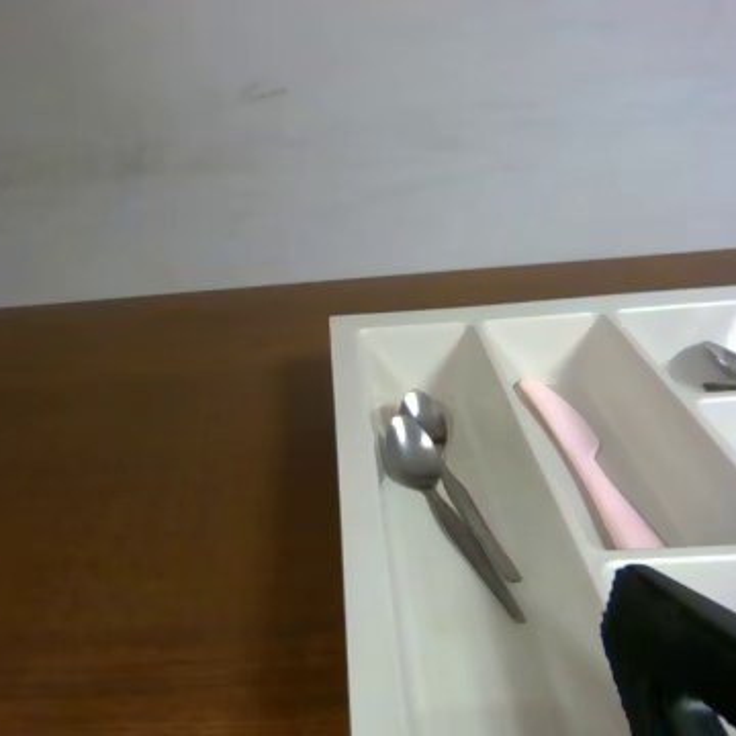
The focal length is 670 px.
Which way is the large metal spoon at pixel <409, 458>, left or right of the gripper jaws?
Right
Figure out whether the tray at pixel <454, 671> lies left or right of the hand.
Right
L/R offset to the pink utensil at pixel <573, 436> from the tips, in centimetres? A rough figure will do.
Right 16 cm
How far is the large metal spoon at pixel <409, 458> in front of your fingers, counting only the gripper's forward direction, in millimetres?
234 mm
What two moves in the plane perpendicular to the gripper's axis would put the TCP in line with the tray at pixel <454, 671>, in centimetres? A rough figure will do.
Right 6 cm, down 15 cm
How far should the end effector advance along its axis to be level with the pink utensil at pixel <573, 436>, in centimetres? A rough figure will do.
26 cm
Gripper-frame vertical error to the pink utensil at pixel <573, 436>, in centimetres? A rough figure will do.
Down 13 cm
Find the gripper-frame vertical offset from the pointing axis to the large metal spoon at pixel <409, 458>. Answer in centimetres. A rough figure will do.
Down 13 cm
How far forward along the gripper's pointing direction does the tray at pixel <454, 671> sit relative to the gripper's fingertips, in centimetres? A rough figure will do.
12 cm
